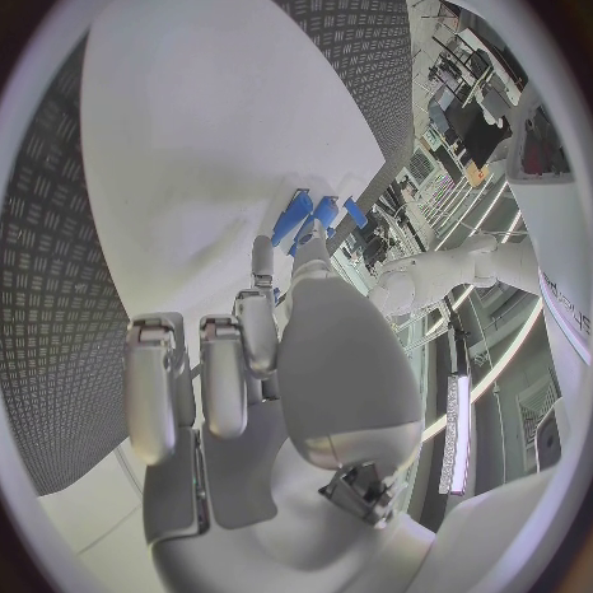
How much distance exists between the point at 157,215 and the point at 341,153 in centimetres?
15.6

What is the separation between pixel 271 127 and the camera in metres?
0.072

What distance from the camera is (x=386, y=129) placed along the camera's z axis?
0.170 meters

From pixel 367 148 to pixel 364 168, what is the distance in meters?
0.047

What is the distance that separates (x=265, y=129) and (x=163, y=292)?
10.2 cm

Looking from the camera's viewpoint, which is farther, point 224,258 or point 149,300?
point 224,258

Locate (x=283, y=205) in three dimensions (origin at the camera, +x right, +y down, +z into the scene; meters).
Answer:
(-0.010, -0.054, 0.120)

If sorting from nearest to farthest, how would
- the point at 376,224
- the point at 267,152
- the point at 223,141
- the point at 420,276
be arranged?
the point at 223,141, the point at 267,152, the point at 420,276, the point at 376,224

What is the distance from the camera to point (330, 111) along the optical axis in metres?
0.088

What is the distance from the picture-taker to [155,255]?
0.234 feet

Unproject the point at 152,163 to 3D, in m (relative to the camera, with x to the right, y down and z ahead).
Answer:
(-0.053, -0.040, 0.042)

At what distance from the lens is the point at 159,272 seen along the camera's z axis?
0.082 m

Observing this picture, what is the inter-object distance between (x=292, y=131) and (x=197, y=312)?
0.152 metres

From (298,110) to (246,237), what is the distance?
0.084 m

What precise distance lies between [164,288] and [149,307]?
1.8 cm

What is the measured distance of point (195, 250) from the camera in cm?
9.5

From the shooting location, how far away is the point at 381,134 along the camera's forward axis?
0.172m

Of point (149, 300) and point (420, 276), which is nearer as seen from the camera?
point (149, 300)

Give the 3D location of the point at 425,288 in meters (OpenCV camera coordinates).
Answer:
(0.309, -0.016, 0.343)

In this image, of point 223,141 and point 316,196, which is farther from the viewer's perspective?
point 316,196

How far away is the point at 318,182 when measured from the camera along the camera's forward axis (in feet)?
0.495

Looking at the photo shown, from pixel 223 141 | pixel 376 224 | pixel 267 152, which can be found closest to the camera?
pixel 223 141

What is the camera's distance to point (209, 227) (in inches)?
3.61
